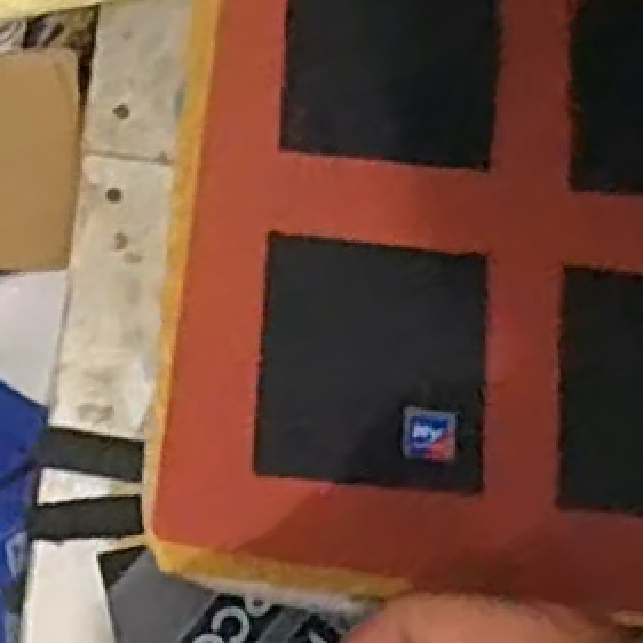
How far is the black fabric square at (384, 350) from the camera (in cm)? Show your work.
Edges: (366, 243), (366, 488)
Physical size ≈ 9.8 cm
Size in the image = 488 - 243 = 245 px
Focal length ≈ 1330 px
Distance = focal length · physical size / size in the image = 1330 · 9.8 / 245 = 53.2 cm
